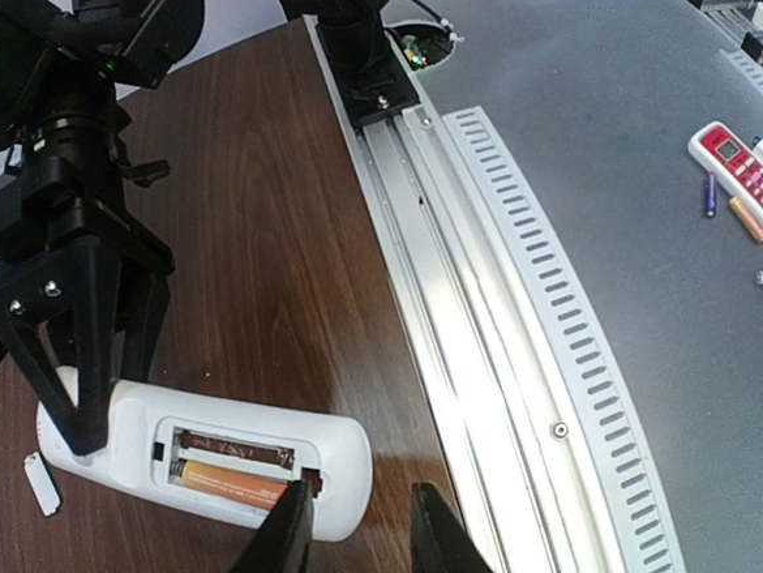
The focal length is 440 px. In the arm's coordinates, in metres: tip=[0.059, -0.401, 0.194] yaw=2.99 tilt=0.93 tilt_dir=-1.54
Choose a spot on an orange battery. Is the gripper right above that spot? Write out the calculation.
Orange battery: at (734, 204)
Spot straight below the gripper: (430, 490)
Error right in the image ≈ 0.275 m
Error up in the image ≈ 0.180 m
Image right, in the arm's axes = (cos(yaw), sin(yaw)) = (cos(2.99), sin(2.99)) = (-0.989, 0.151)
Image up, in the arm's axes = (-sin(yaw), cos(yaw)) = (-0.151, -0.989)
Move = error right × image right + error up × image up = 0.275 × (-0.989, 0.151) + 0.180 × (-0.151, -0.989) = (-0.299, -0.136) m
Target = tip + move = (0.059, -0.401) + (-0.299, -0.136) = (-0.240, -0.537) m
Distance to move = √((-0.299)² + (-0.136)²) = 0.328 m
Lined up (within 0.02 m)? 0.328 ≥ 0.02, so no
